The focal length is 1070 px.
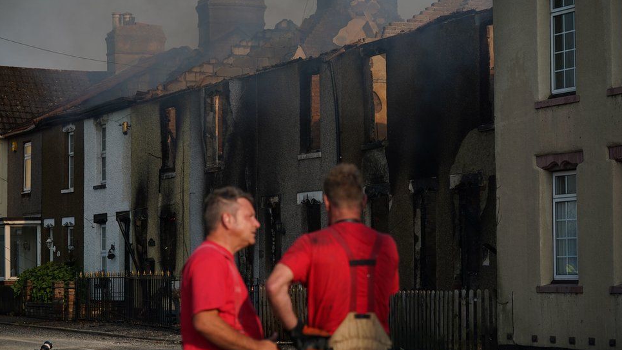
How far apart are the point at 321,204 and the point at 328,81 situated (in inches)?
105

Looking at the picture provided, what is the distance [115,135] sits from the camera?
32.8m

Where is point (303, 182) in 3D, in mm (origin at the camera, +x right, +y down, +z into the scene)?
(-158, 172, 23891)

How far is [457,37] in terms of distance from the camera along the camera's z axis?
19248 millimetres

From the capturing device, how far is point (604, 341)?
14.7m

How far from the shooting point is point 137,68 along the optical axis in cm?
4222

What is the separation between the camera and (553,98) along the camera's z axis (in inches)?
621

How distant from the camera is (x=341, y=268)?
17.9 ft

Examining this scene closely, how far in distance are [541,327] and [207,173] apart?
13.5m

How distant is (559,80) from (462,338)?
4.26 m

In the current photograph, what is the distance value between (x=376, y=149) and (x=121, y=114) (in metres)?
13.0

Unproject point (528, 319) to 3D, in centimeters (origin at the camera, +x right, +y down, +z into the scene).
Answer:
(325, 215, 1600)

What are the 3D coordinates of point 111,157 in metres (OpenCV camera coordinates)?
(-6.14, -0.54, 33.01)

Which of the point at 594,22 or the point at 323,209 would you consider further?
the point at 323,209

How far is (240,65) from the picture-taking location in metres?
32.7

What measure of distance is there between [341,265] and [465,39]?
14.1m

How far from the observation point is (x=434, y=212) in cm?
1964

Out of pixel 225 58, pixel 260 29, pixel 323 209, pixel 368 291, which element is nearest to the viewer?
pixel 368 291

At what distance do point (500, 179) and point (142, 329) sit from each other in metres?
11.8

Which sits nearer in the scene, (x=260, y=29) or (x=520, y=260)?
(x=520, y=260)

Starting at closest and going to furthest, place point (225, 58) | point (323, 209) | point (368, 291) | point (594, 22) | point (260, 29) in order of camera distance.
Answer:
point (368, 291) → point (594, 22) → point (323, 209) → point (225, 58) → point (260, 29)

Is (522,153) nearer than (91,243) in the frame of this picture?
Yes

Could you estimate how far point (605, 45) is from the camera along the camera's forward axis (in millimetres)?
14934
